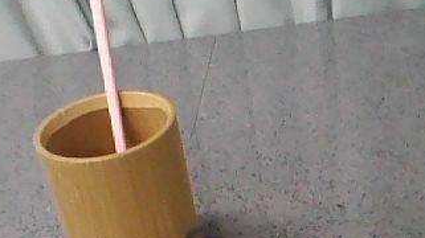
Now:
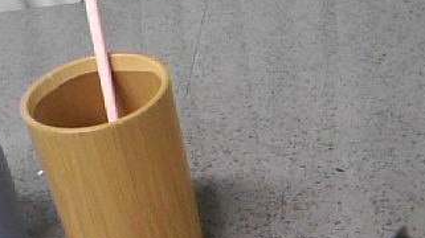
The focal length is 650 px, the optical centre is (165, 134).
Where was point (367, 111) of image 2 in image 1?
[367, 151]
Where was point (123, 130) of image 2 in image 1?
[131, 160]
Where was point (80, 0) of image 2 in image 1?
[90, 48]
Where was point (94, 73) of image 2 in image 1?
[104, 109]
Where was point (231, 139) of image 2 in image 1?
[234, 177]
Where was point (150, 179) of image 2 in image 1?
[155, 206]
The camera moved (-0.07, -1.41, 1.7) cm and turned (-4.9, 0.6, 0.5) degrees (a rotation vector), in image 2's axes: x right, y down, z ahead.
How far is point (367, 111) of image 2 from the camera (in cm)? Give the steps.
In image 1: (367, 151)
Lens distortion: small
With the camera's turn undone = (367, 151) rotated by (4.9, -0.6, -0.5) degrees = (360, 94)
Disparity in y = 94 - 111 = -17 px
Pixels from centre = 94 - 134 = -40 px
Depth = (focal length * move down - pixels from centre * move ahead) / disparity = (650 * (-1.41) - (-40) * 1.7) / (-17) = (-916.5 - (-68)) / (-17) = -848.5 / (-17) = 49.9 cm
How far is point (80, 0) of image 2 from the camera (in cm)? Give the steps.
In image 1: (90, 48)
Lens distortion: small
With the camera's turn undone = (90, 48) rotated by (4.9, -0.6, -0.5) degrees = (81, -9)
Disparity in y = -9 - 0 = -9 px, too small to triangulate
Estimated depth: about 80.2 cm
